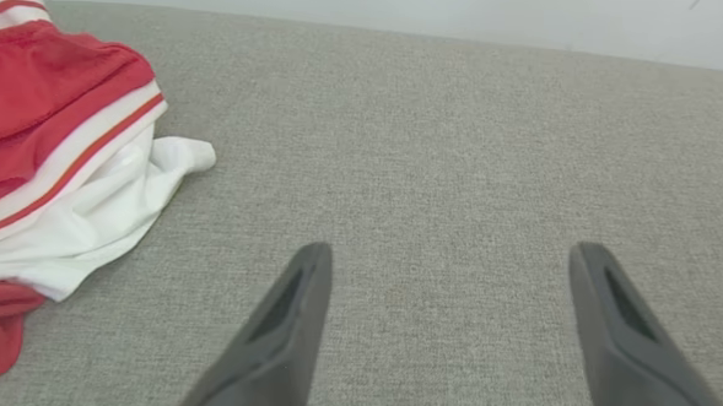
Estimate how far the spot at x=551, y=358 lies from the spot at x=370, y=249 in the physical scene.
approximately 0.088 m

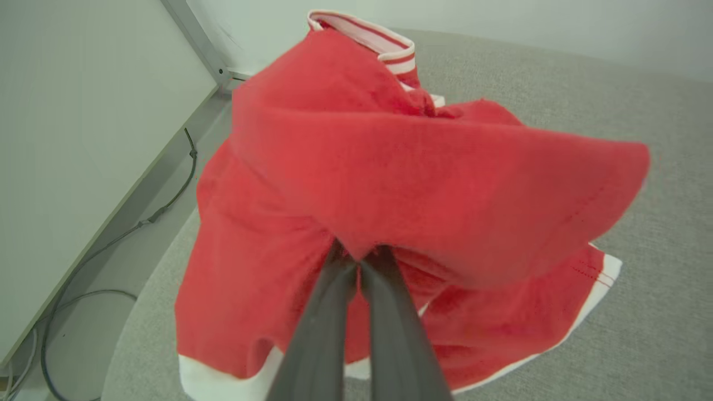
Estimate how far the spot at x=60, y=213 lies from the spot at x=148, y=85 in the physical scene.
approximately 0.319 m

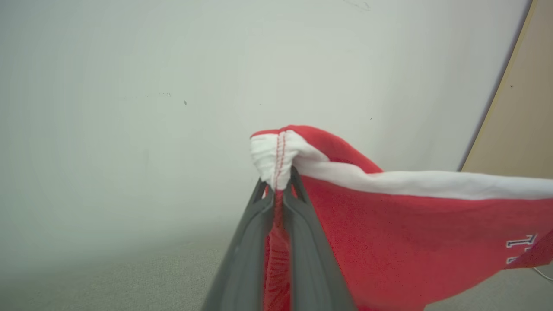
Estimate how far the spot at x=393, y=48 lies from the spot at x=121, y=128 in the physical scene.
approximately 0.741 m

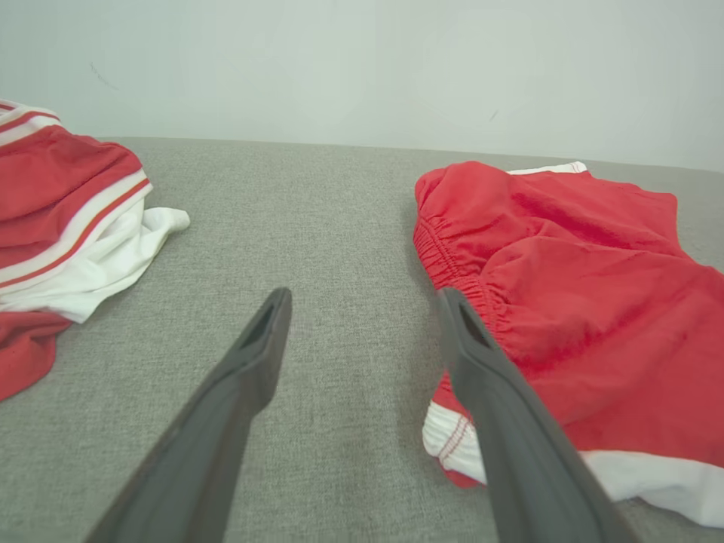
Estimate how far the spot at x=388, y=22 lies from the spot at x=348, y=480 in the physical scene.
approximately 0.537 m

